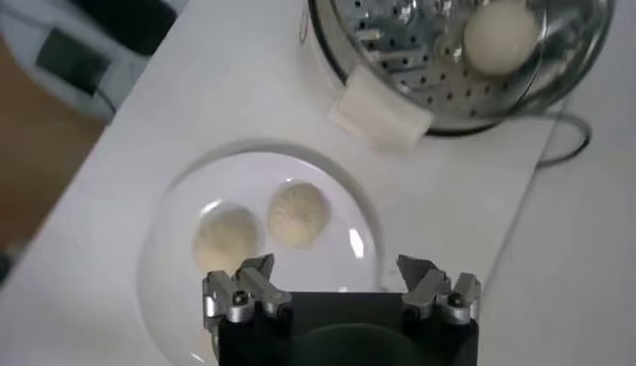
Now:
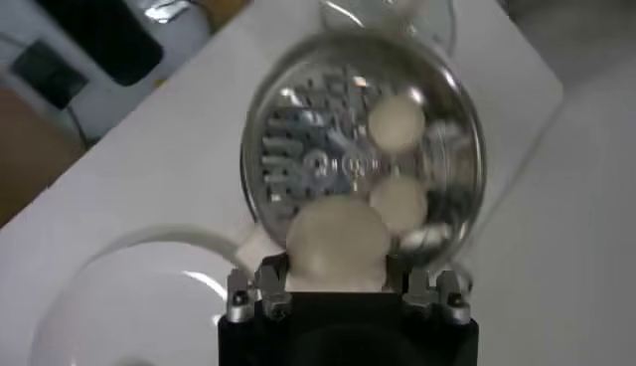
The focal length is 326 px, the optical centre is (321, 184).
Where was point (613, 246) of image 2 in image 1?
out of view
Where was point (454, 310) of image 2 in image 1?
on the gripper
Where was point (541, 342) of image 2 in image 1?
out of view
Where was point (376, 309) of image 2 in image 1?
on the gripper
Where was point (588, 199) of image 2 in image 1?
out of view
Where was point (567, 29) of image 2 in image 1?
out of view
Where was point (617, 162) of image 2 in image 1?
out of view
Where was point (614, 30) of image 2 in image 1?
out of view
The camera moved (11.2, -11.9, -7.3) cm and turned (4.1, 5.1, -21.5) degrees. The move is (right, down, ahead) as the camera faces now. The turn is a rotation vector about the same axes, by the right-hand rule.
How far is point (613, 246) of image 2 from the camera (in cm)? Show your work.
Same point in image 1: out of view, so can't triangulate
Depth by eye ≈ 52.0 cm
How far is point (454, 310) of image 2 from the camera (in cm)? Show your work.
Same point in image 1: it moves with the camera, so can't triangulate
Depth by eye ≈ 14.6 cm
